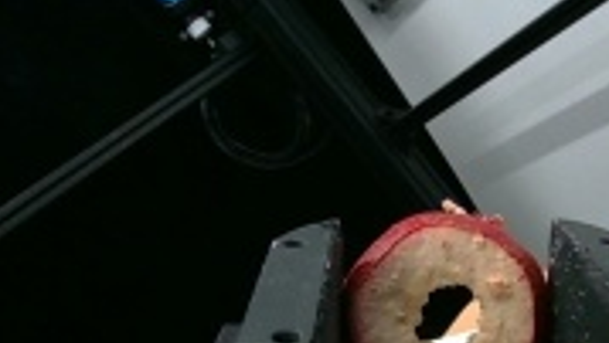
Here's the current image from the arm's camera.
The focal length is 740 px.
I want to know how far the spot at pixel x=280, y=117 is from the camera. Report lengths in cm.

Maybe 166.8 centimeters.

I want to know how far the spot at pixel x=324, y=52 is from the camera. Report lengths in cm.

Maybe 161.1 centimeters.

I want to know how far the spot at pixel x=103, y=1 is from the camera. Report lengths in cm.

Maybe 154.2 centimeters.

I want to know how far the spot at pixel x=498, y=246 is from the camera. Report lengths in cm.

Maybe 9.4 centimeters.

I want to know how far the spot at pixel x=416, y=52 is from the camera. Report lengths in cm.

Maybe 178.9 centimeters.

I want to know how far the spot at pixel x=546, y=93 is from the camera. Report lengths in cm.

Maybe 166.5 centimeters.

